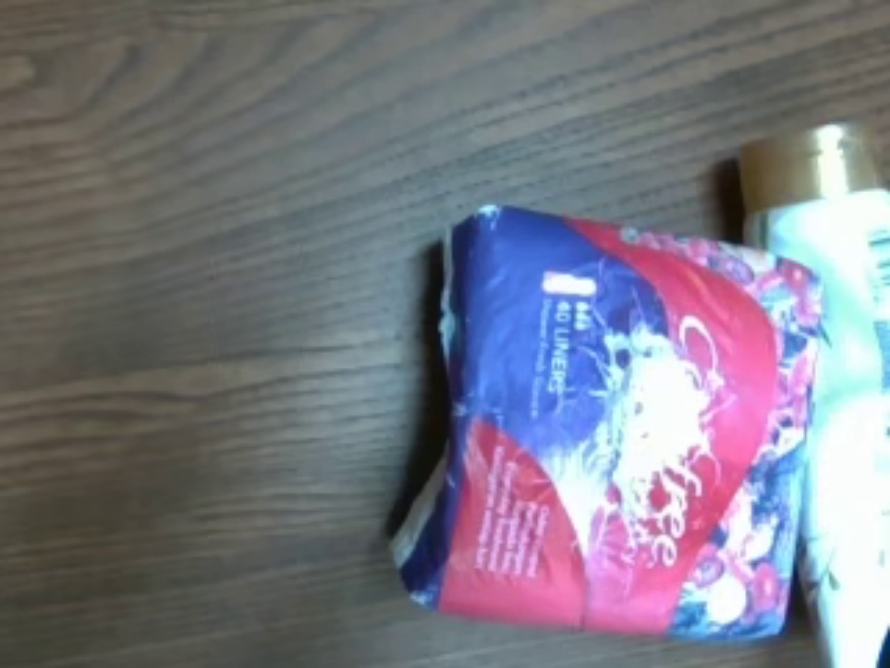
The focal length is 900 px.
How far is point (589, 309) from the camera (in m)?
0.285
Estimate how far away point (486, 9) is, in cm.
35.1
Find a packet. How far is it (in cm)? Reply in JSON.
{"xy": [603, 514], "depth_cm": 27.9}
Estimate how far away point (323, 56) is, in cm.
34.4
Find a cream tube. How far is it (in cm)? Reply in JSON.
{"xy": [824, 220], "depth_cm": 31.0}
